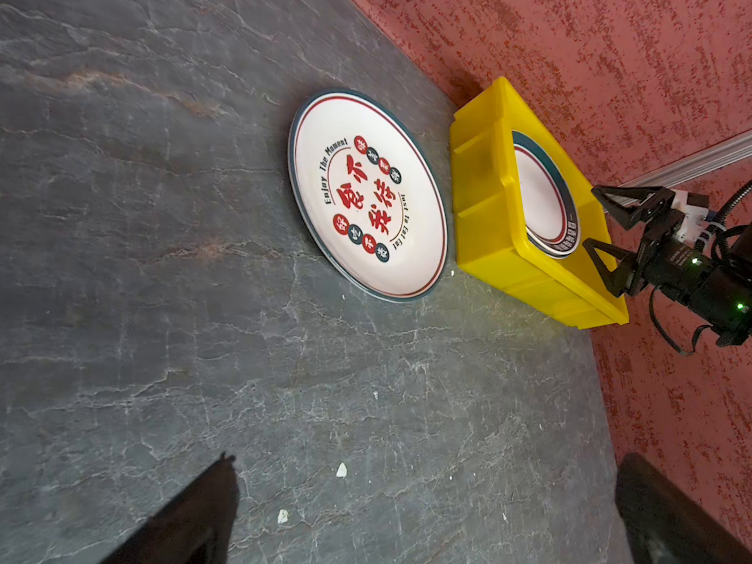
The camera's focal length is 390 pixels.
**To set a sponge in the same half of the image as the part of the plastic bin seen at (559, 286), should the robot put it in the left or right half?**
right

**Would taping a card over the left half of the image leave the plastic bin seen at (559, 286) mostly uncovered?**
yes

